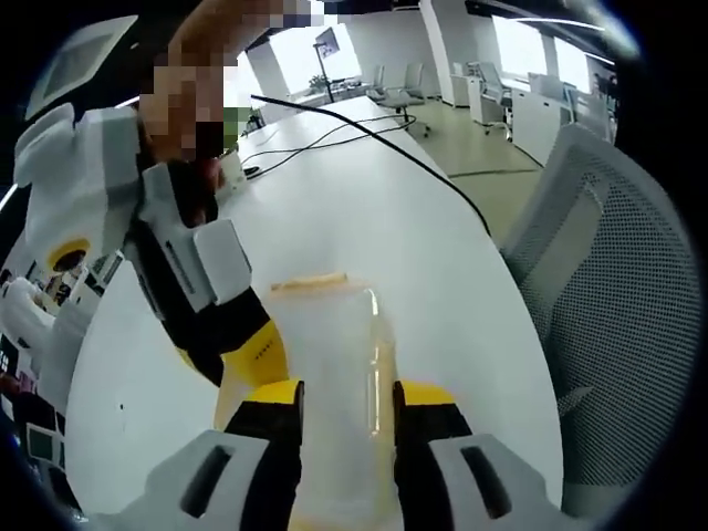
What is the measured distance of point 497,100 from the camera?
6.481 ft

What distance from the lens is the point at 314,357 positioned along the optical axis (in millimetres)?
214

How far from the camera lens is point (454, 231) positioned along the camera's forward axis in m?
0.275

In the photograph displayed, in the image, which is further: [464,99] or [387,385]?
[464,99]

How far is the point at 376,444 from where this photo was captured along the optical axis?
149mm

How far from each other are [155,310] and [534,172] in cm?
287.2

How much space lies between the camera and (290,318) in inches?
9.90

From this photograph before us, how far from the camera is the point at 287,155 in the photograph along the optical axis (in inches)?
26.17

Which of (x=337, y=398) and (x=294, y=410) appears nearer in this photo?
(x=294, y=410)

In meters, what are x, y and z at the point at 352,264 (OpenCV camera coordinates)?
(0.002, -0.011, 0.280)

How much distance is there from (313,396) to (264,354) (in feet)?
0.371

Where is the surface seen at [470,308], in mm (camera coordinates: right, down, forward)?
(117, 33, 205)

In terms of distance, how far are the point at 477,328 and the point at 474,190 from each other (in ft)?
6.423

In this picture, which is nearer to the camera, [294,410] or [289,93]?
[294,410]

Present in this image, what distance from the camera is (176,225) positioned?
73 mm

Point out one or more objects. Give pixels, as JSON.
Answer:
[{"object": "clear container", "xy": [328, 365]}]

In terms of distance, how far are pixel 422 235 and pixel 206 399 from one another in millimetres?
331

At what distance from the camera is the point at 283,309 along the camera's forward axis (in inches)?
10.31
